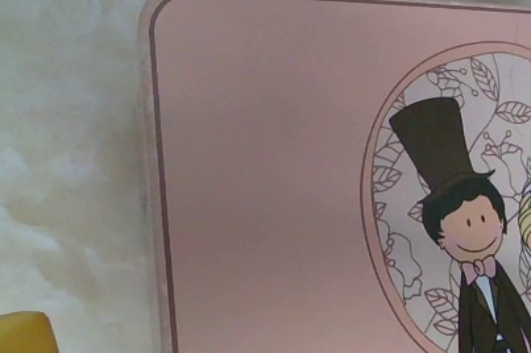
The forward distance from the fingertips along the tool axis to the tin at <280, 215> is 6 cm.
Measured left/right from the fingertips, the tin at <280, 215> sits 1 cm left.
